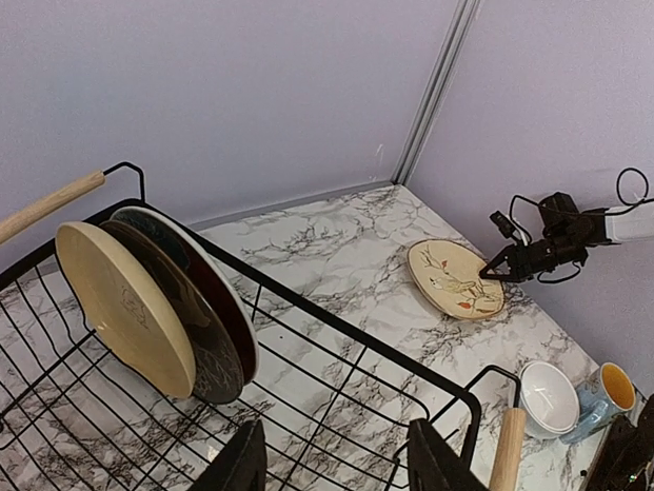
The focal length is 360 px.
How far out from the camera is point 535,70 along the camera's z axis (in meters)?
0.561

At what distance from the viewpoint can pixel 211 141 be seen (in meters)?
0.516

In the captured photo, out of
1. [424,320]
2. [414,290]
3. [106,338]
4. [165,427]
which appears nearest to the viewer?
[165,427]

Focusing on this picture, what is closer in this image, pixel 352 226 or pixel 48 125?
pixel 48 125

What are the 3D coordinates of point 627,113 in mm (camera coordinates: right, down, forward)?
(533, -239, 447)

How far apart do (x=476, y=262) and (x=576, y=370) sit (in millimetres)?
299

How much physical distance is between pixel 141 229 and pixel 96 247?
0.172 feet

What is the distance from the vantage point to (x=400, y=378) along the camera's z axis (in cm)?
45.1

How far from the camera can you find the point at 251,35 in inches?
17.17

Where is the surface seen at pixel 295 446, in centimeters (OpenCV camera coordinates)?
(-3.6, 22.3, 35.3)

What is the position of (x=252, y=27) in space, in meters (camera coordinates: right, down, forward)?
(-0.105, -0.304, 0.428)

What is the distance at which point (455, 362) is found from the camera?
1.611 ft

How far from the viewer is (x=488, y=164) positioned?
2.339ft

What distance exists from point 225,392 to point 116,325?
15.6 cm

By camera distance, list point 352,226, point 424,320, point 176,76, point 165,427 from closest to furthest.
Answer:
point 165,427, point 176,76, point 424,320, point 352,226

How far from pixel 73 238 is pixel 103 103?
8.02 inches

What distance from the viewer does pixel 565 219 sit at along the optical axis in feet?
1.685

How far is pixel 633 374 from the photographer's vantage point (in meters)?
0.518

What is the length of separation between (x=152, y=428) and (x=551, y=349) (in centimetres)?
65.4

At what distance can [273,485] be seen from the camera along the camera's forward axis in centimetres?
31.2

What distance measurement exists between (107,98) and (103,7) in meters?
0.118

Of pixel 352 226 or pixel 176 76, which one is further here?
pixel 352 226
